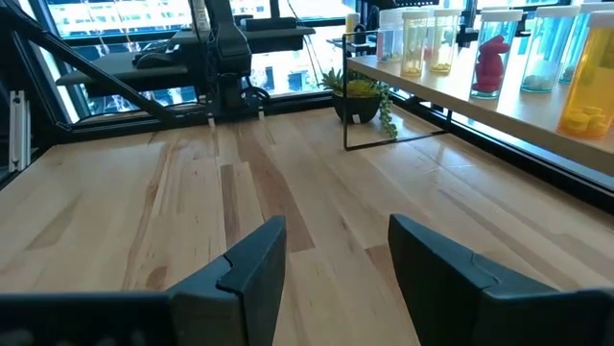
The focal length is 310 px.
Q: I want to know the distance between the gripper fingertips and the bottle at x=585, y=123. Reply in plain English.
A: Straight-line range from the fingertips to the bottle at x=585, y=123: 0.158 m.
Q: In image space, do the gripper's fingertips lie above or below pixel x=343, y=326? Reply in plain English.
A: The gripper's fingertips appear above pixel x=343, y=326 in the picture.
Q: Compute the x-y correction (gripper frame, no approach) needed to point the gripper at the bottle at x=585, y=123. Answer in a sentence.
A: To line the gripper up with the bottle at x=585, y=123 in its own frame, it should move 0.138 m right and 0.022 m up.
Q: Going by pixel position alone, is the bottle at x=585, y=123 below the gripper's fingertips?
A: No.
